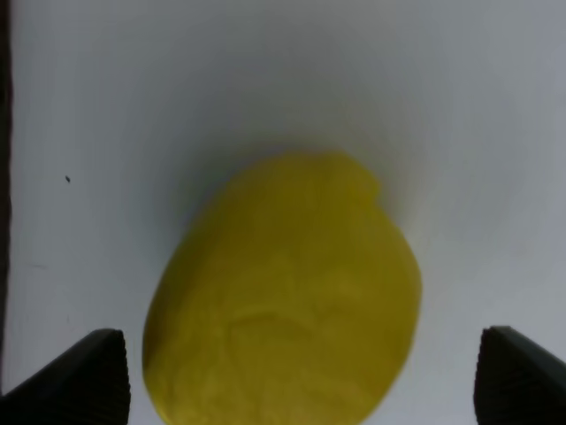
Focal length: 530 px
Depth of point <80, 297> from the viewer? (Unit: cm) 21.4 cm.
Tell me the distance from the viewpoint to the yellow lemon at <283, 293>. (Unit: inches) Depth: 4.8 in.
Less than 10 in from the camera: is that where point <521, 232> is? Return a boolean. true
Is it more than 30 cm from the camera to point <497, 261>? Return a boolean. false
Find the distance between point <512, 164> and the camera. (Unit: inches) Looks like 6.2 in.
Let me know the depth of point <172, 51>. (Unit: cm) The camera is 16.9 cm from point <172, 51>.
